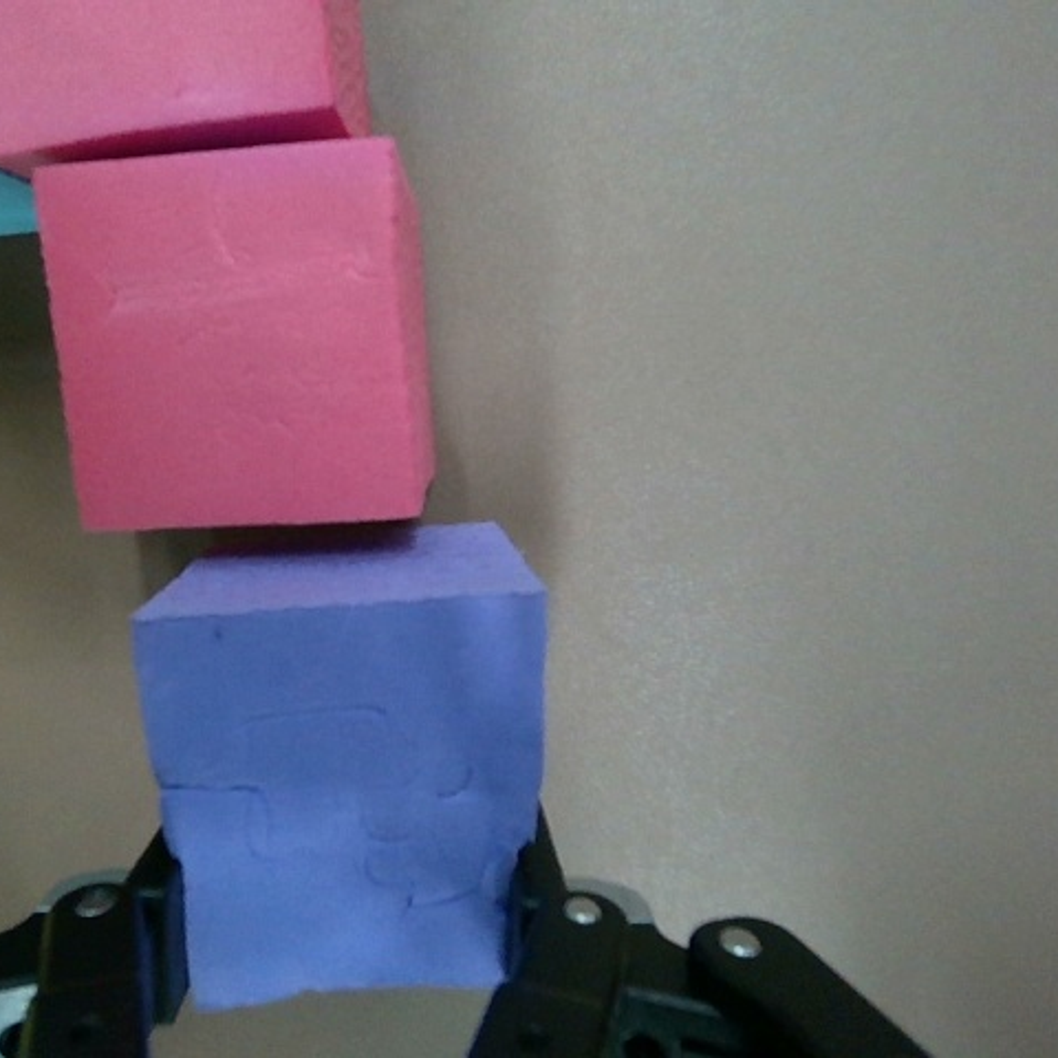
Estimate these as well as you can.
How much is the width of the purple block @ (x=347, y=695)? Looks like 5.6 centimetres.
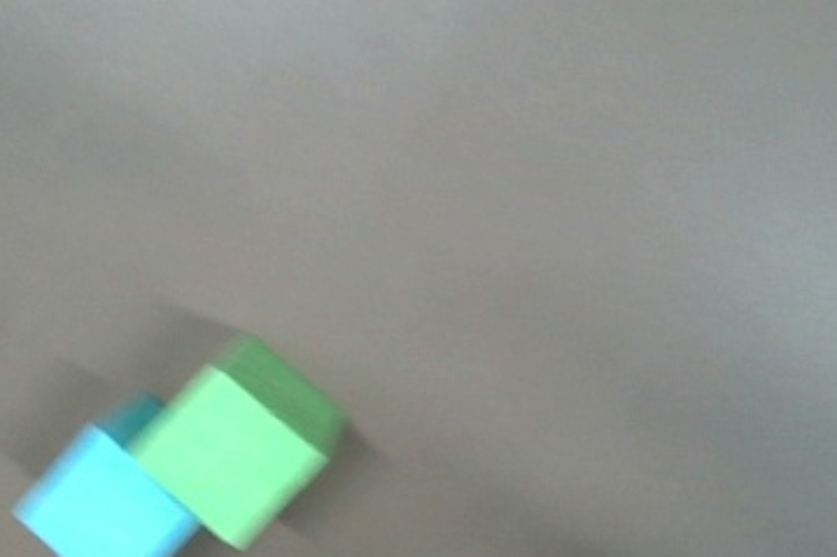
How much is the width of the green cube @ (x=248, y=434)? Looks like 7.9 centimetres.
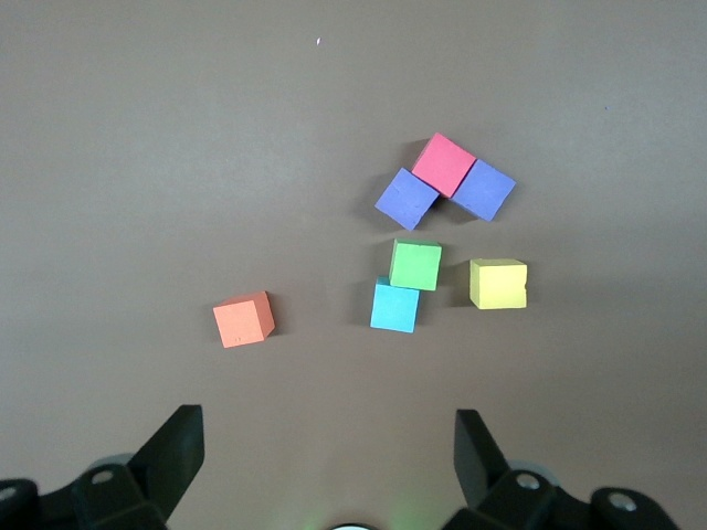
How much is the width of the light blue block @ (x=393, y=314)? Looks like 5.8 centimetres.
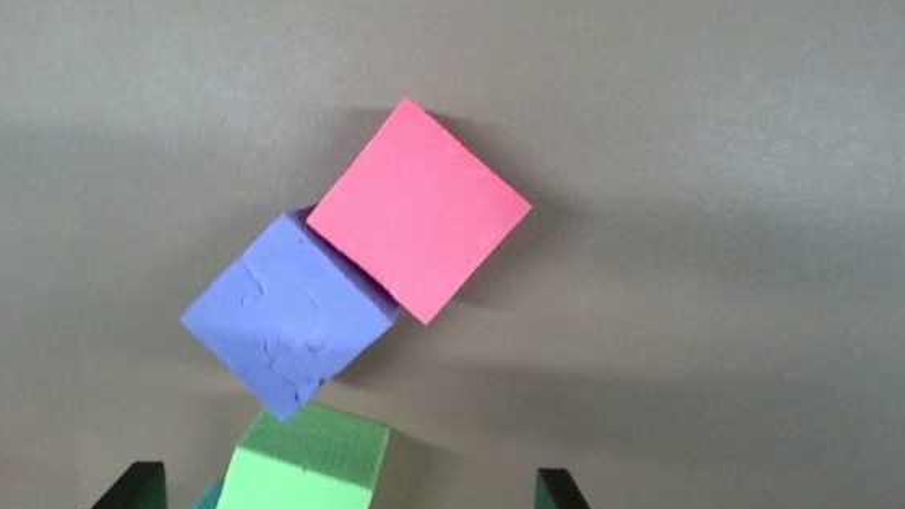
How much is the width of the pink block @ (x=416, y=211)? Looks like 5.9 centimetres.
